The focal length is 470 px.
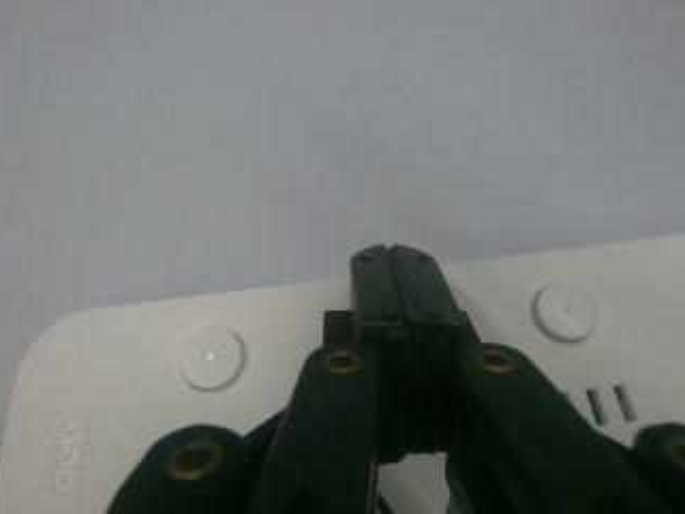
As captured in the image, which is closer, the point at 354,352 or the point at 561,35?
the point at 354,352

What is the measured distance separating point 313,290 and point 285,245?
0.144 feet

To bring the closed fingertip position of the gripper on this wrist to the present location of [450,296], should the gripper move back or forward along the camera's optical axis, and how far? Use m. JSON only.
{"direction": "back", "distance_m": 0.033}

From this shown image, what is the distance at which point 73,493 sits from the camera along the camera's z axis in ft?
0.313

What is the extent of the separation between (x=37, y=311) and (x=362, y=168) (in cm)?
11.8

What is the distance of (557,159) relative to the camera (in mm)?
170

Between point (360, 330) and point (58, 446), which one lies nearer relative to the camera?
point (360, 330)

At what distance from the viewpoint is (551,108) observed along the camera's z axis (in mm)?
181

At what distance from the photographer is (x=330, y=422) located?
56mm

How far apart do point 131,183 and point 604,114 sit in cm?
18.0

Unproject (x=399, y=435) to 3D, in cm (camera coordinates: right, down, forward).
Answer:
(0.9, 2.9, 7.7)

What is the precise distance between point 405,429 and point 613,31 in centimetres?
20.5

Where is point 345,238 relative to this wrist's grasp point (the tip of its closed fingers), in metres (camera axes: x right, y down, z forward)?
(-0.007, -0.013, 0.044)

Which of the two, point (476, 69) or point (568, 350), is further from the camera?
point (476, 69)

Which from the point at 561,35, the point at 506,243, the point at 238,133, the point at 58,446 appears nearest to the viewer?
the point at 58,446

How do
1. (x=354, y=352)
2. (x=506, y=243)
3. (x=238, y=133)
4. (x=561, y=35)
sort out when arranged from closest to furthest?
1. (x=354, y=352)
2. (x=506, y=243)
3. (x=238, y=133)
4. (x=561, y=35)

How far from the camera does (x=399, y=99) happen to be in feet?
0.600

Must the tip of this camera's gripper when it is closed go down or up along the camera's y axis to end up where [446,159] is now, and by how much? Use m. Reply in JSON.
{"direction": "up", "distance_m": 0.042}

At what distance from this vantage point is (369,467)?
50 millimetres

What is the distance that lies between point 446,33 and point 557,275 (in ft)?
0.428

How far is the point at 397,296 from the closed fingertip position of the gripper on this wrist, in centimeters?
3.3

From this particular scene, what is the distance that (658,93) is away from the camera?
184 millimetres

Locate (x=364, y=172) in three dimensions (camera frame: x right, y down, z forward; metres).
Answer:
(0.008, -0.030, 0.168)

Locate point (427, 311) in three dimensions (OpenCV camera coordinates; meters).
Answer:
(0.013, 0.009, 0.074)

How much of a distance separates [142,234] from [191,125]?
0.160ft

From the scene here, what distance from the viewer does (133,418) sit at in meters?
0.102

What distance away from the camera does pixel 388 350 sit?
0.072 m
